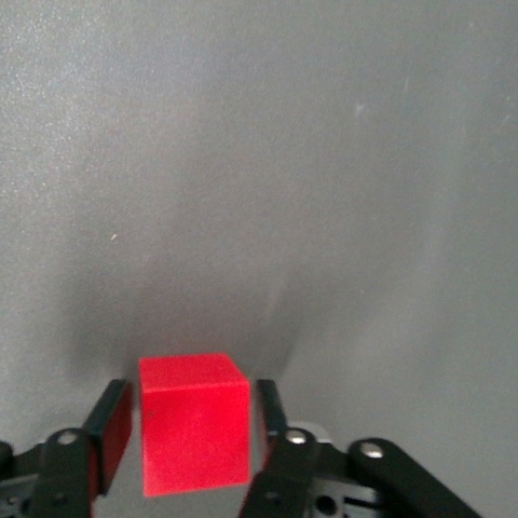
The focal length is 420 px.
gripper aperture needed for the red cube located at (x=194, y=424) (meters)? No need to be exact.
0.03 m
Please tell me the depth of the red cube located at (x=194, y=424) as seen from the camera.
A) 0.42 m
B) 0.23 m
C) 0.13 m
C
